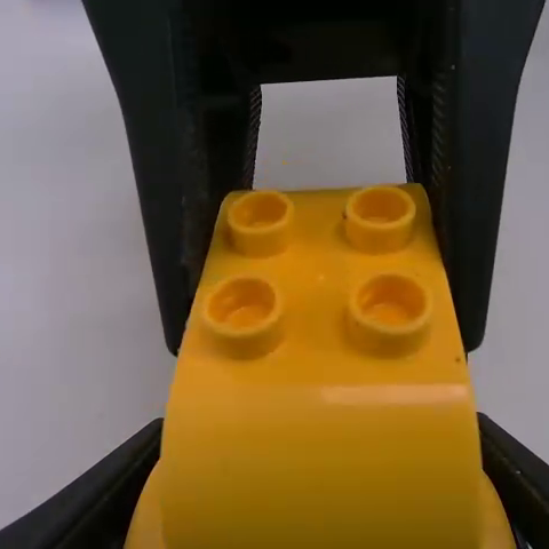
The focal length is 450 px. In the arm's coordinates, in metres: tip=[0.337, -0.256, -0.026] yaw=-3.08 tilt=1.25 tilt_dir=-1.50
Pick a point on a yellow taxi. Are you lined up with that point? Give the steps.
Yellow taxi: at (324, 459)
Spot straight below the gripper: (317, 440)
Error right in the image ≈ 0.003 m
Error up in the image ≈ -0.023 m
Image right, in the arm's axes = (cos(yaw), sin(yaw)) = (cos(-3.08), sin(-3.08)) = (-0.998, -0.062)
Image up, in the arm's axes = (-sin(yaw), cos(yaw)) = (0.062, -0.998)
Move = error right * image right + error up * image up = 0.003 * (-0.998, -0.062) + (-0.023) * (0.062, -0.998) = (-0.004, 0.023) m
Goal = tip + move = (0.337, -0.256) + (-0.004, 0.023) = (0.333, -0.233) m
Distance to move = sqrt((-0.004)^2 + 0.023^2) = 0.023 m
Lined up (within 0.02 m)? 0.023 >= 0.02, so no
